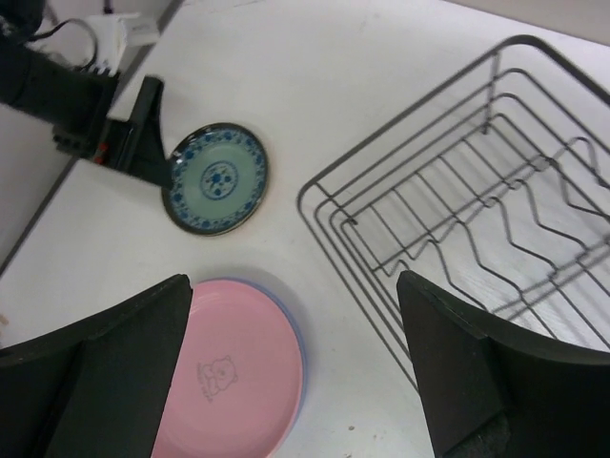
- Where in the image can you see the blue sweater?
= Not found
- Find the pink plate. Give the pixel, then the depth in millimetres.
= <233, 382>, 405 millimetres
